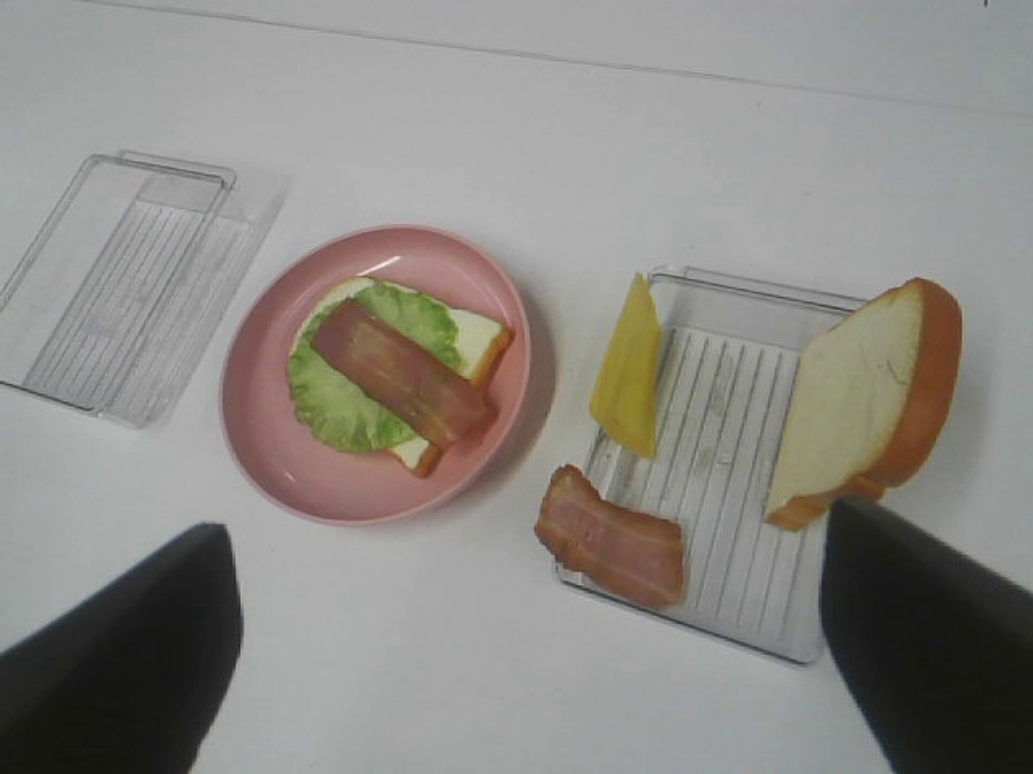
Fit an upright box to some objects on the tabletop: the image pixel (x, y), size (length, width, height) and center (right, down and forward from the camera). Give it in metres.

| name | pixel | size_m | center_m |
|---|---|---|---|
| pink plate | [275, 450] | [0.202, 0.194, 0.027] | [-0.092, -0.012, 0.527] |

